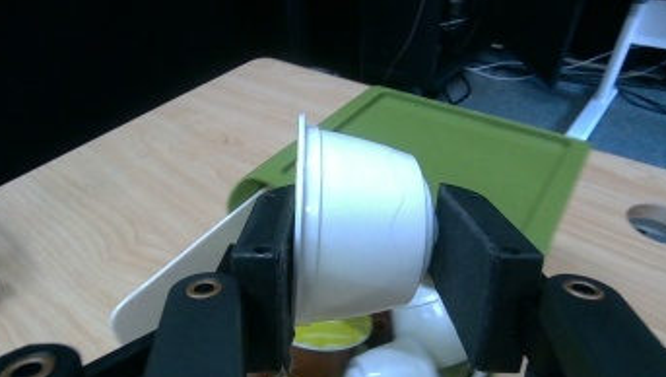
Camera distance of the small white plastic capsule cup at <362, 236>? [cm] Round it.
9 cm
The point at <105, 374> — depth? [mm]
61 mm
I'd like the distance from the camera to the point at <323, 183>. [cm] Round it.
9 cm
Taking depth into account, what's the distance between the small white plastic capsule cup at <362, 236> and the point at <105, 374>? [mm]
51 mm
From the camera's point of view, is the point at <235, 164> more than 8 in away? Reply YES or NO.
YES
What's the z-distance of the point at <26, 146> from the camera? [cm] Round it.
81 cm
